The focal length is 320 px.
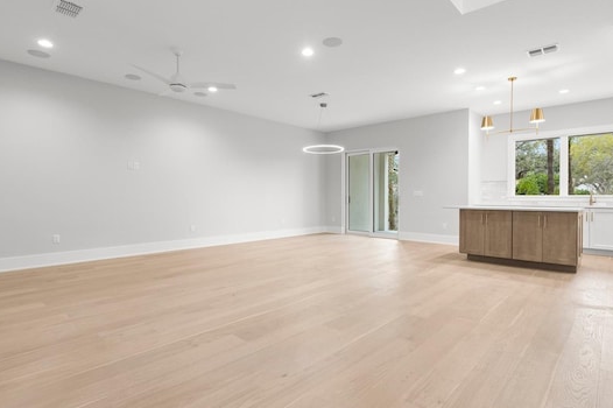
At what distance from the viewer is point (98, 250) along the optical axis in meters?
5.44

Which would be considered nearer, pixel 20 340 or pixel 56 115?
pixel 20 340

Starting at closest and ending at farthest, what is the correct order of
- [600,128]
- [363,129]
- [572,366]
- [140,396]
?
[140,396]
[572,366]
[600,128]
[363,129]

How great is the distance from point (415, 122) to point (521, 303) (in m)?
5.61

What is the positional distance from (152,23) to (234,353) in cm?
360

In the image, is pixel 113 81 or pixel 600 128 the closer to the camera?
pixel 113 81

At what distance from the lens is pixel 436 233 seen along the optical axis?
7.56m

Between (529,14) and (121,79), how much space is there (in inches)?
229

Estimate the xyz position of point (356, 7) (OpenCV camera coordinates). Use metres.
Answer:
(0.50, -2.01, 3.27)

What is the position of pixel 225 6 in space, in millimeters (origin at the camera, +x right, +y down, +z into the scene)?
(-835, -2028, 3265)

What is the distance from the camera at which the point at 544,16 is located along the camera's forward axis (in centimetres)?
345

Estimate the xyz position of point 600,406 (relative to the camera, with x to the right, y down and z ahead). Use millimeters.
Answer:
(1479, 1016, 1655)

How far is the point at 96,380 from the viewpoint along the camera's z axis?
6.10 ft

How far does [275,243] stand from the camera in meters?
7.45

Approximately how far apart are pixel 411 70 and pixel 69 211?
588cm

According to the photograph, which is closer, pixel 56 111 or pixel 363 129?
pixel 56 111

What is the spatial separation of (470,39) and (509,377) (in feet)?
12.3

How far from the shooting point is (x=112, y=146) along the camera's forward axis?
561 cm

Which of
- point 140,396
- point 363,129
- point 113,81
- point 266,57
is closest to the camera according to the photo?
point 140,396

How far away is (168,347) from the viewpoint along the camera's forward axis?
7.40 feet

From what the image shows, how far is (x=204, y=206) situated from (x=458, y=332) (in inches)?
221

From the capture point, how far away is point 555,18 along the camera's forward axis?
3.47m

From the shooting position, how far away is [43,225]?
4.92 m
